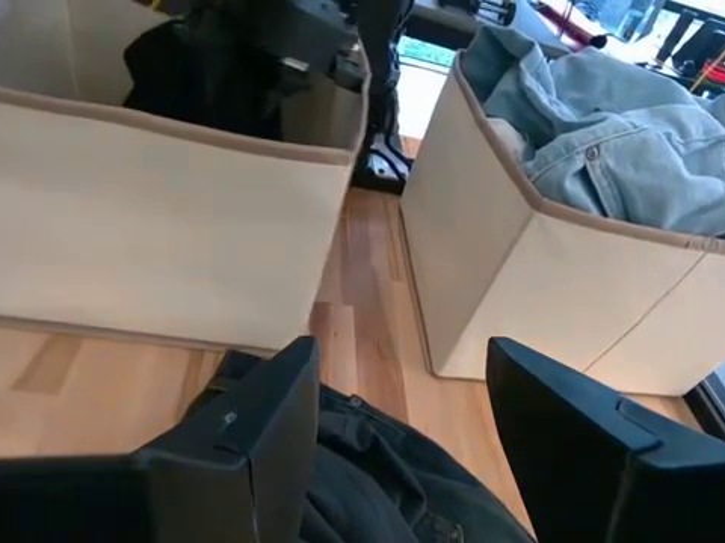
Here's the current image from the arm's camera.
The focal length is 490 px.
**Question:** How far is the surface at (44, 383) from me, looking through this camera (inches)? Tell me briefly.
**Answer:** Approximately 14.2 inches.

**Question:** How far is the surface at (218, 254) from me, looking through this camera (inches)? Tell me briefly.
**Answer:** Approximately 13.6 inches.

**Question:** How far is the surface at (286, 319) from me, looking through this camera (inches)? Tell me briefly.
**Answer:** Approximately 15.7 inches.

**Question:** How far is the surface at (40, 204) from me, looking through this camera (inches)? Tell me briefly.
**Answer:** Approximately 12.3 inches.

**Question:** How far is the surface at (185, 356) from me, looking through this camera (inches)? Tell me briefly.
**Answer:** Approximately 16.1 inches.

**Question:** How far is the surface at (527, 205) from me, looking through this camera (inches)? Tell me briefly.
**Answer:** Approximately 13.1 inches.

